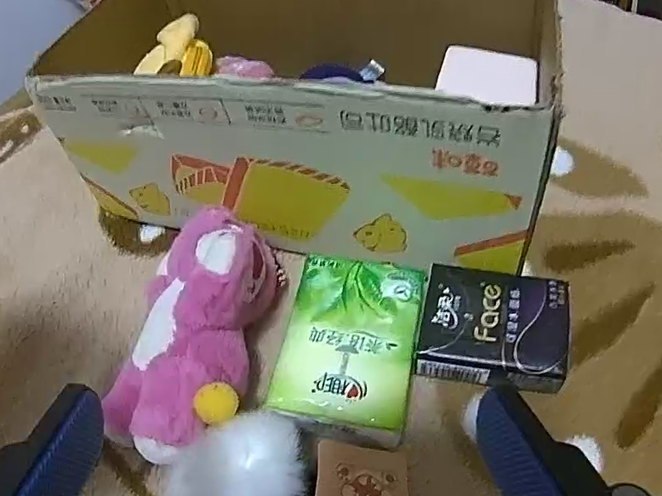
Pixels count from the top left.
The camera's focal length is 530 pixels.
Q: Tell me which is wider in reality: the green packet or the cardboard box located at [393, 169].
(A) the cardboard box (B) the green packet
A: A
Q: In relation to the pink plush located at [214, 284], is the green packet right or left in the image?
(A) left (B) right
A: B
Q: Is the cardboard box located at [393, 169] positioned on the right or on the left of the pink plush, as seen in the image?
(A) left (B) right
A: B
